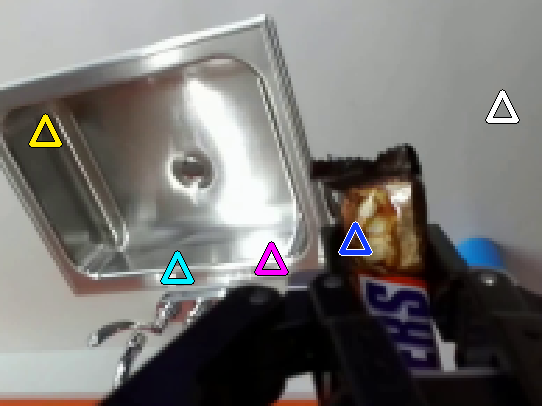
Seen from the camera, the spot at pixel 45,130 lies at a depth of 812 mm.
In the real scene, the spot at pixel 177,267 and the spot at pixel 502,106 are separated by 524 mm, point to point.
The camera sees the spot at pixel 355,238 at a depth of 154 mm.
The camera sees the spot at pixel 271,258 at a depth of 754 mm.
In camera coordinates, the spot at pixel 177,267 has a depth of 810 mm.
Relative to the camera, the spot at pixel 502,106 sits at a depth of 552 mm.
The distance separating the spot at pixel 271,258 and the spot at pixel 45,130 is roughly 411 mm.
